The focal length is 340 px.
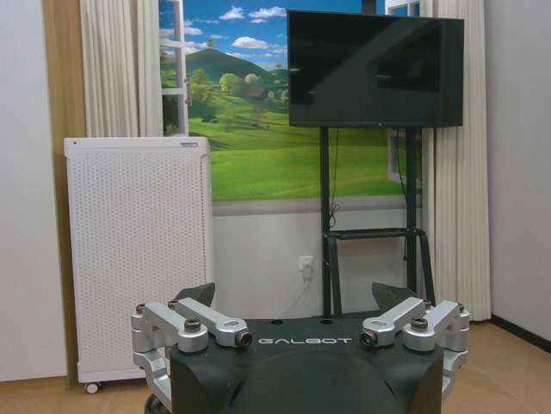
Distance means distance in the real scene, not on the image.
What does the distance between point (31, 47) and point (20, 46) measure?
39mm

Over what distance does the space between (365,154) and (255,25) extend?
97.8 centimetres

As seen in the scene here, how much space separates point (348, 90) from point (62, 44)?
134.8 centimetres

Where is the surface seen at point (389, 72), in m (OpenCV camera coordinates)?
(0.590, -0.725, 1.774)

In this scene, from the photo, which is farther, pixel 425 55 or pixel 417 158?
pixel 417 158

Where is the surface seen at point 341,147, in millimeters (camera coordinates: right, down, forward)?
(381, -370, 2018)

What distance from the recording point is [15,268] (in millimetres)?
1369

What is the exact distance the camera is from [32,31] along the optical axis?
1.327m

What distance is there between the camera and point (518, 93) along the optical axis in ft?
5.845

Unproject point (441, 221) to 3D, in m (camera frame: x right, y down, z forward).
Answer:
(0.955, 0.065, 1.968)

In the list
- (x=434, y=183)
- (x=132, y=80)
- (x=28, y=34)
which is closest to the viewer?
(x=28, y=34)

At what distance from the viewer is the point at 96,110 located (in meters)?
1.685

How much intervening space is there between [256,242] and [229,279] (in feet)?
0.890

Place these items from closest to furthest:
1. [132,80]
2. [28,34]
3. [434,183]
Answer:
[28,34], [132,80], [434,183]

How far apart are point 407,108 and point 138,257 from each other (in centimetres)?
152.9

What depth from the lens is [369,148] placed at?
80.25 inches

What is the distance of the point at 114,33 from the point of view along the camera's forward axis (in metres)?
1.691

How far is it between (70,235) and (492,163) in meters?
2.259

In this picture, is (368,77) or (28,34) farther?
(368,77)

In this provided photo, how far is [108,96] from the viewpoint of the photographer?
66.63 inches

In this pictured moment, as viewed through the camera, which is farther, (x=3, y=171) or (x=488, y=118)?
(x=488, y=118)

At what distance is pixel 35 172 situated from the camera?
4.448ft

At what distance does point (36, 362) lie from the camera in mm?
1409
